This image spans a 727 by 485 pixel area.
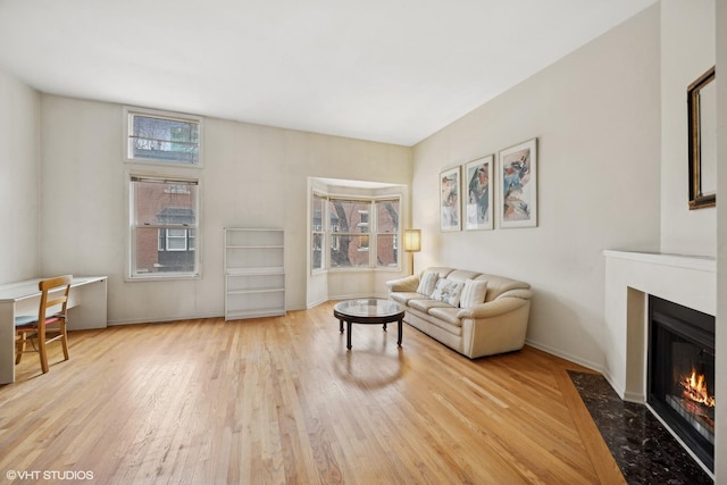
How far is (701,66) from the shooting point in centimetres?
203

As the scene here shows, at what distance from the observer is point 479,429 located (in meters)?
2.03

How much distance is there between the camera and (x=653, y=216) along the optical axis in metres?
2.52

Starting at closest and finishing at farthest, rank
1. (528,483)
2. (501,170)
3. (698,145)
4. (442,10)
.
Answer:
(528,483), (698,145), (442,10), (501,170)

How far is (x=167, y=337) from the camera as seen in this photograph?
3945 mm

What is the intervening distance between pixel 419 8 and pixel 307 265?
13.7 ft

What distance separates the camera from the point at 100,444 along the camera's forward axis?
1869 millimetres

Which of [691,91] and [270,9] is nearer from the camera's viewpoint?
[691,91]

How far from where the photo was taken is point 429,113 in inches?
184

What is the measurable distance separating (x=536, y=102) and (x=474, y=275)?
91.4 inches

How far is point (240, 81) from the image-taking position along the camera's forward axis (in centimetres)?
378

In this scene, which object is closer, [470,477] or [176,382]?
[470,477]

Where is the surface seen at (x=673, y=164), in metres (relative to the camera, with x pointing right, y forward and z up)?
(2.41, 2.30, 0.61)

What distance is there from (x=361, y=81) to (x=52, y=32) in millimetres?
3150

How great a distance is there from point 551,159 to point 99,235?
6249mm

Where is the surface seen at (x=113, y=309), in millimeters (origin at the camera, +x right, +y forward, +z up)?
(-3784, 4469, -1013)

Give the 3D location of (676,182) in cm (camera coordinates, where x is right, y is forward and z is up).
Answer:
(240, 227, 46)

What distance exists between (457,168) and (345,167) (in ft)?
7.06

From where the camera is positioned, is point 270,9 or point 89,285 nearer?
point 270,9

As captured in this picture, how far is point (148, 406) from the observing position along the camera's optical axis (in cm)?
232

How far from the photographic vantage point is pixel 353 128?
212 inches

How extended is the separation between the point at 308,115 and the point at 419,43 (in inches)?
90.5

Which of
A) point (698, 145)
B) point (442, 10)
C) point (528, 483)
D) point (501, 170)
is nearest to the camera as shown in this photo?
point (528, 483)
